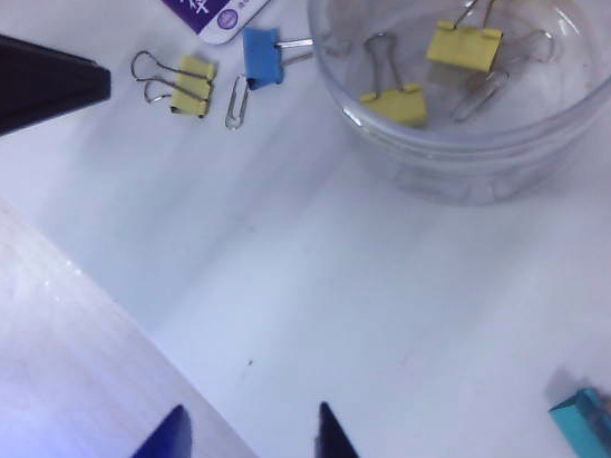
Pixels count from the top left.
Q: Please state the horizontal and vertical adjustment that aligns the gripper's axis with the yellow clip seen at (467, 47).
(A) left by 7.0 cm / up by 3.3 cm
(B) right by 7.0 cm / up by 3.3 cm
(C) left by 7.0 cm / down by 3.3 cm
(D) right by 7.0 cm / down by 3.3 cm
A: B
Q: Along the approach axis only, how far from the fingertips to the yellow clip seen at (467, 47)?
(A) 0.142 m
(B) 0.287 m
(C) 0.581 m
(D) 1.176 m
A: A
